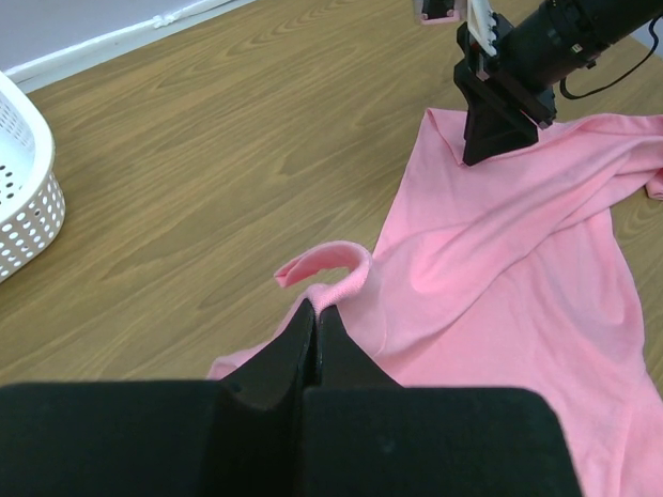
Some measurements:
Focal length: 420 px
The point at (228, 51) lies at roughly 19.6 inches from the camera.
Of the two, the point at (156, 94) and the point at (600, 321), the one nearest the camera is the point at (600, 321).
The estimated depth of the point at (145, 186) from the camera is 15.9 inches.
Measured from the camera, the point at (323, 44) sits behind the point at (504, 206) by 3.2 inches.
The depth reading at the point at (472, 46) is 13.2 inches.
